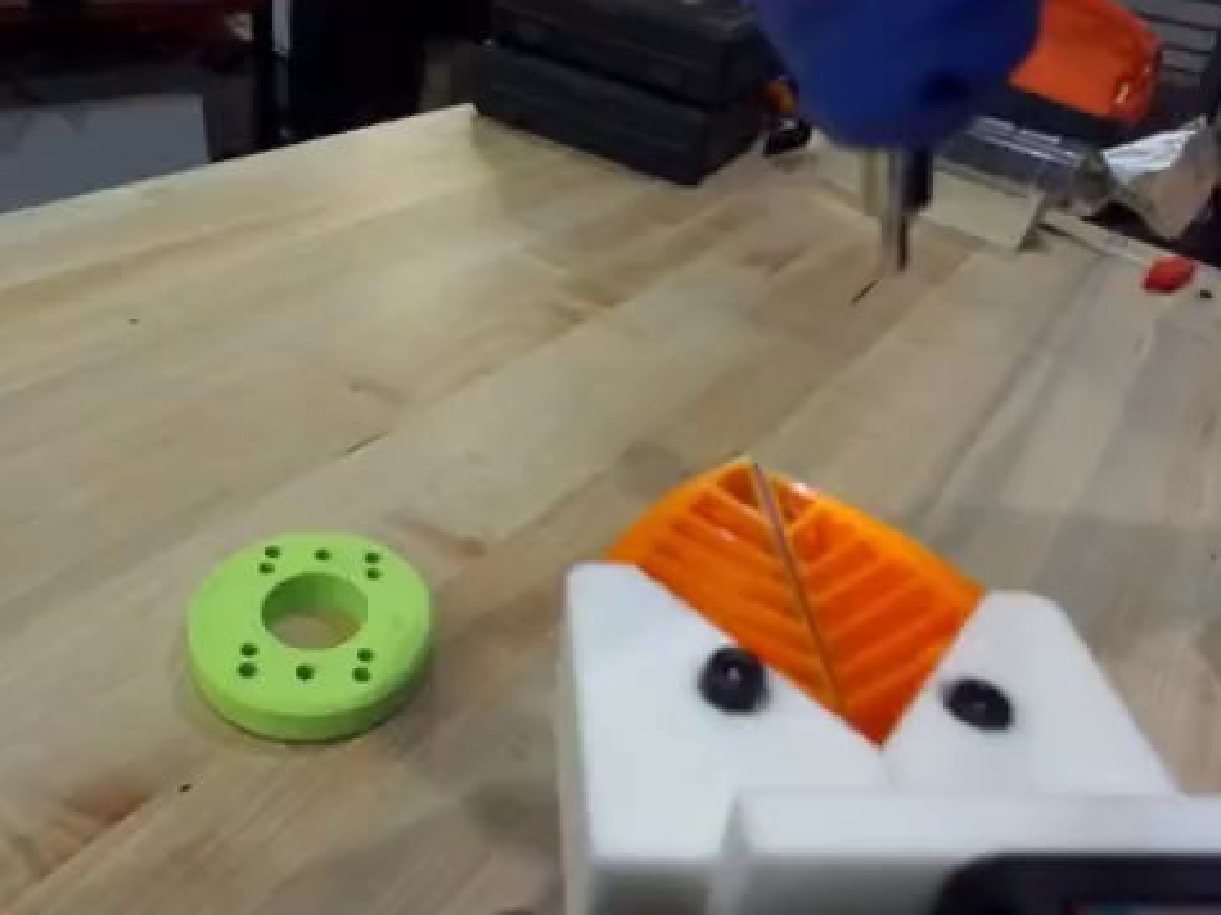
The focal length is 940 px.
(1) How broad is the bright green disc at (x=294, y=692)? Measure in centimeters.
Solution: Approximately 8 centimeters.
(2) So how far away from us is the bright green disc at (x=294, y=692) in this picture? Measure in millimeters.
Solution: Approximately 314 millimeters.
